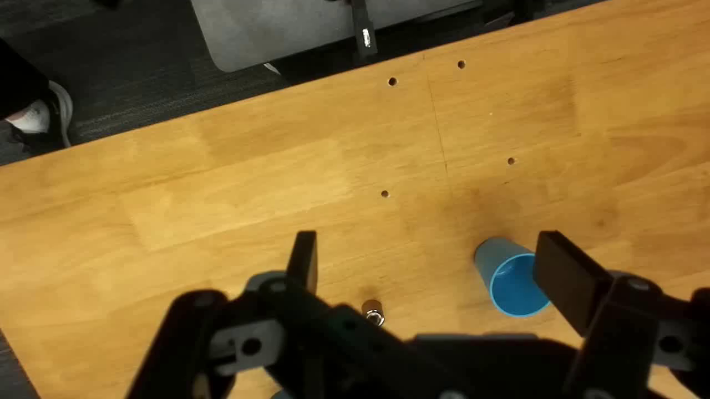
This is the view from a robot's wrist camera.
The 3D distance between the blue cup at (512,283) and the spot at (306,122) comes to 32.2 centimetres.
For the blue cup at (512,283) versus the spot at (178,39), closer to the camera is the blue cup at (512,283).
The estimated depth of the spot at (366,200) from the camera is 50.4 centimetres.
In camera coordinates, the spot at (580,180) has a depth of 50.9 centimetres.
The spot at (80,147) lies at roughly 47.2 centimetres from the camera.
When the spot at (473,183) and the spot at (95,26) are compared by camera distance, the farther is the spot at (95,26).
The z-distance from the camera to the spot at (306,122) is 47.6 centimetres.
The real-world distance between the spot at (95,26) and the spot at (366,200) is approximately 121.2 centimetres.
